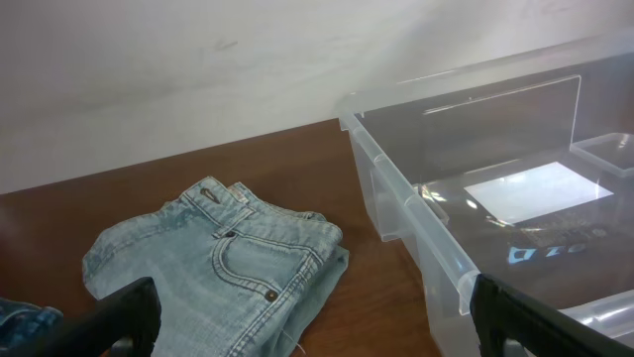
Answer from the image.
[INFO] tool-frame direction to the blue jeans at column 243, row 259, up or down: down
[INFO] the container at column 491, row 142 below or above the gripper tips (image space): above
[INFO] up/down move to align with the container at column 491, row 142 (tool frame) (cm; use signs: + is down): 5.9
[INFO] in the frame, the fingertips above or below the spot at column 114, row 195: below
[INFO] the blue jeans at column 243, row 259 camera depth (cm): 30.0
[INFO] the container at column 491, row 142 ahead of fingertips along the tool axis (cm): 30.1
